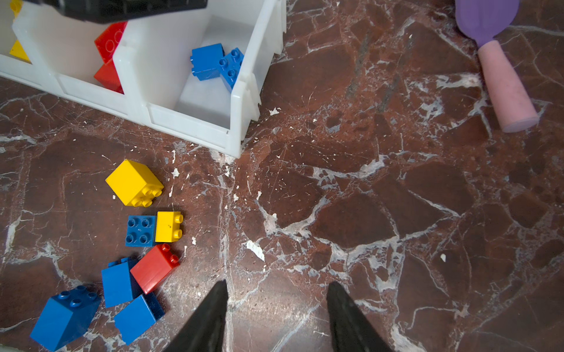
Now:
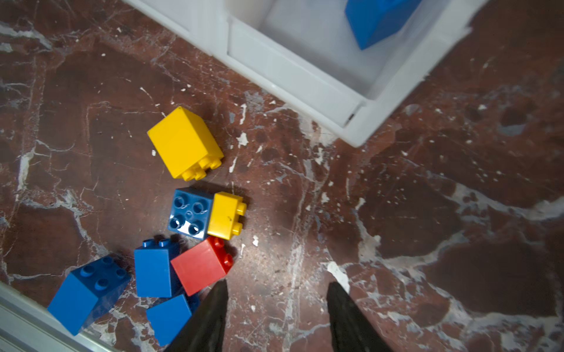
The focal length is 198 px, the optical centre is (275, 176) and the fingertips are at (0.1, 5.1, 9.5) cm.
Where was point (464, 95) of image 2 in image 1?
[303, 115]
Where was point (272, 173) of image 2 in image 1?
[198, 190]
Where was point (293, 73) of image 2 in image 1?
[189, 125]
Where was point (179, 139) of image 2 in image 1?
[126, 179]
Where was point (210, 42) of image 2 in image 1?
[141, 119]
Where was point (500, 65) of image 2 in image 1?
[317, 96]
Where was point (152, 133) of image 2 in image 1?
[108, 179]
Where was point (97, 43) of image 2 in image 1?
[69, 133]
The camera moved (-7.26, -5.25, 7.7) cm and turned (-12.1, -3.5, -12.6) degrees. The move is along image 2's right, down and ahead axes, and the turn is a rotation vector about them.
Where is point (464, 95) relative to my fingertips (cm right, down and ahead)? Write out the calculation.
Same point in image 1: (303, 115)
Lens distortion: small
With the camera's turn undone = (303, 115) rotated by (12.1, 3.5, 12.6) degrees = (338, 75)
Disparity in x = 338 - 464 = -126 px
Pixels from centre = 338 - 275 = 63 px
Depth = (focal length * move right - pixels from centre * move ahead) / disparity = (198 * (-7.26) - 63 * 7.7) / (-126) = (-1437.48 - 485.1) / (-126) = -1922.58 / (-126) = 15.3 cm
Right of the camera: about 14.6 cm
Down from the camera: about -5.8 cm
From the fingertips = (right, down, depth) - fingertips = (14.6, -5.8, 15.3) - (0.1, 5.1, 9.5) = (14.5, -10.9, 5.8) cm
Would closing now pinch that exact spot? no
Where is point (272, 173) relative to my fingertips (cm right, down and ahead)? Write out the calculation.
Same point in image 1: (198, 190)
Lens distortion: small
With the camera's turn undone = (198, 190) rotated by (12.1, 3.5, 12.6) degrees = (214, 133)
Disparity in x = 214 - 272 = -58 px
Pixels from centre = 214 - 275 = -61 px
Depth = (focal length * move right - pixels from centre * move ahead) / disparity = (198 * (-7.26) - (-61) * 7.7) / (-58) = (-1437.48 - (-469.7)) / (-58) = -967.78 / (-58) = 16.7 cm
Right of the camera = (x - centre x) * depth / focal length = (272 - 275) * 16.7 / 198 = -0.3 cm
Down from the camera = (y - centre y) * depth / focal length = (173 - 176) * 16.7 / 198 = -0.3 cm
From the fingertips = (right, down, depth) - fingertips = (-0.3, -0.3, 16.7) - (0.1, 5.1, 9.5) = (-0.4, -5.4, 7.2) cm
Would closing now pinch that exact spot? no
